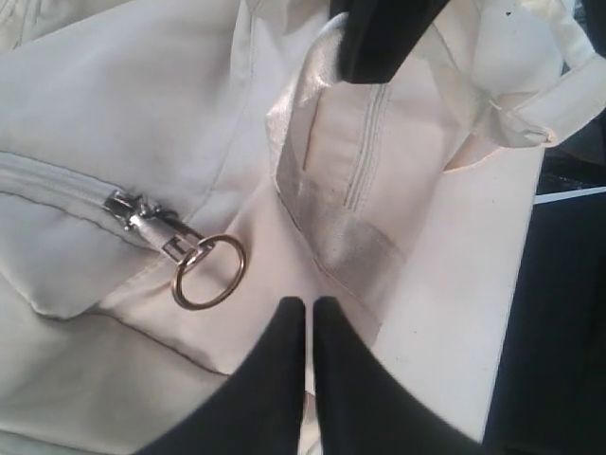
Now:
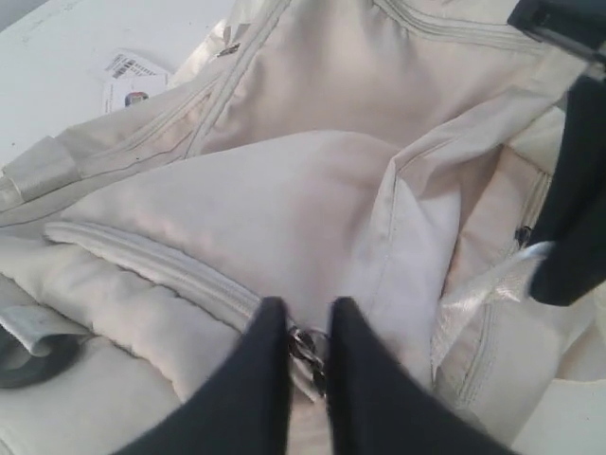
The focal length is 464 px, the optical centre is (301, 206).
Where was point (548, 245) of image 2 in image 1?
[343, 16]
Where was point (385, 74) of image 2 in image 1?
out of view
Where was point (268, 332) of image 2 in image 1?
on the gripper
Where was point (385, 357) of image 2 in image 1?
on the gripper
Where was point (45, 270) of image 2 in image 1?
out of view
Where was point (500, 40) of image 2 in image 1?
out of view
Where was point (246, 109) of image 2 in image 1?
out of view
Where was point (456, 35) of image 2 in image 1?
out of view
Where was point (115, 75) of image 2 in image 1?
out of view
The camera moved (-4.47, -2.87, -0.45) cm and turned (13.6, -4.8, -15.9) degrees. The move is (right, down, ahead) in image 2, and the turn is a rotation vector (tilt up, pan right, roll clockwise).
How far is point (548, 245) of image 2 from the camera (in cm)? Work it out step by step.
Same point in image 1: (343, 16)
Lens distortion: small
Without the rotation = (343, 16) rotated by (-13.6, 4.8, 15.9) degrees = (412, 155)
Disparity in x = 412 - 548 = -136 px
Pixels from centre = 412 - 301 = 111 px
Depth = (focal length * move right - pixels from centre * move ahead) / disparity = (464 * (-4.47) - 111 * (-0.45)) / (-136) = (-2074.08 - (-49.95)) / (-136) = -2024.13 / (-136) = 14.9 cm
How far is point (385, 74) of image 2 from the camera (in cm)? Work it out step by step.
Same point in image 1: out of view, so can't triangulate
Depth ~ 36.6 cm
